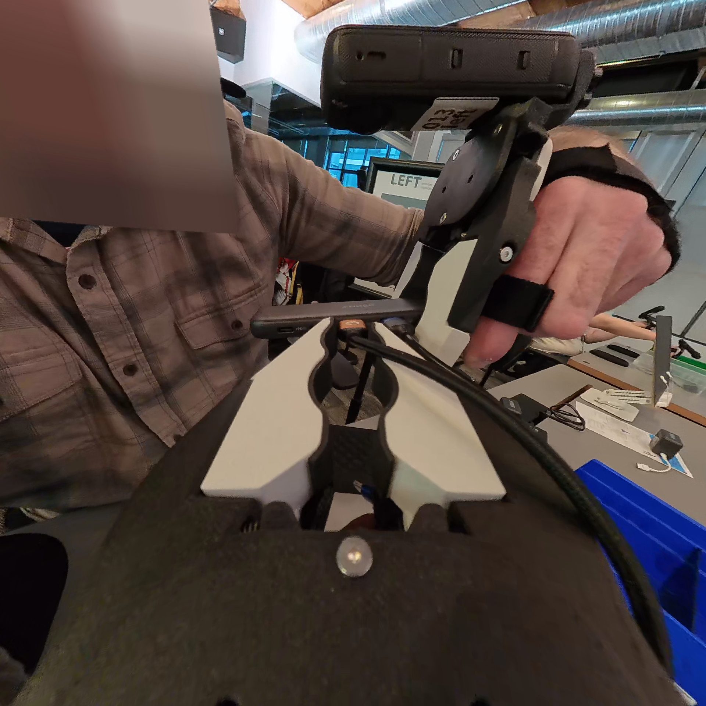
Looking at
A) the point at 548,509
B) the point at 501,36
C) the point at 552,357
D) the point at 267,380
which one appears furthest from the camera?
the point at 552,357

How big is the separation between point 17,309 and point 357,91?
0.971 ft

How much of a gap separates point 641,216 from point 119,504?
48.6 centimetres

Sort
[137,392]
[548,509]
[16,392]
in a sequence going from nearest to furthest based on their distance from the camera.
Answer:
[548,509]
[16,392]
[137,392]

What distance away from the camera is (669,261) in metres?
0.147

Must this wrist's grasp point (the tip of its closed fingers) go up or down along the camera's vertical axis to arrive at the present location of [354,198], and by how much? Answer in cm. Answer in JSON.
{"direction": "up", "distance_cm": 18.2}

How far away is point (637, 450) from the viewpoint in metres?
0.871

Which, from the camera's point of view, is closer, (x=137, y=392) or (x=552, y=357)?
(x=137, y=392)

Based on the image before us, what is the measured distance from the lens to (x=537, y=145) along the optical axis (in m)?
0.125

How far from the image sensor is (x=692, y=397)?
4.602ft

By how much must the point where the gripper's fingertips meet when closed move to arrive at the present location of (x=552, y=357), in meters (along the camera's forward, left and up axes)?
(1.765, -1.289, -0.047)

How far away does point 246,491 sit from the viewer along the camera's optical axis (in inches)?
2.50

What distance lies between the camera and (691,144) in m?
3.208

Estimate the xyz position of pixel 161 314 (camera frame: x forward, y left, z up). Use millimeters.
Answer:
(309, 200, 40)

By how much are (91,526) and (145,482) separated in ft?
1.166

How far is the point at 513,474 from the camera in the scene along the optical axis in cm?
6.7

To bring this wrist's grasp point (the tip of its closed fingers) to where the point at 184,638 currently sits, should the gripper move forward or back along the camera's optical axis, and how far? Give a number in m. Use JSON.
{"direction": "back", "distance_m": 0.112}

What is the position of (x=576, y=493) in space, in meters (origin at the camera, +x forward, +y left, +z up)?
(0.060, -0.045, -0.029)

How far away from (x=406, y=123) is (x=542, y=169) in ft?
0.226

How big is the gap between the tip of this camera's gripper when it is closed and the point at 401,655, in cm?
12.6

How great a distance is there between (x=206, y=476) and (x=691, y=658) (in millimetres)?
436

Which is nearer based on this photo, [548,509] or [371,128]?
[548,509]

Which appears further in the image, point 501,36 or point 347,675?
point 501,36

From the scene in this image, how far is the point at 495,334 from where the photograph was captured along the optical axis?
147 mm

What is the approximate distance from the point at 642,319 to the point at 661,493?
168.5cm

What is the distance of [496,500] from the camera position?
63mm

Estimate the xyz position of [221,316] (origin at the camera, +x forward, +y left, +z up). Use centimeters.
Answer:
(34.6, 15.4, 4.3)
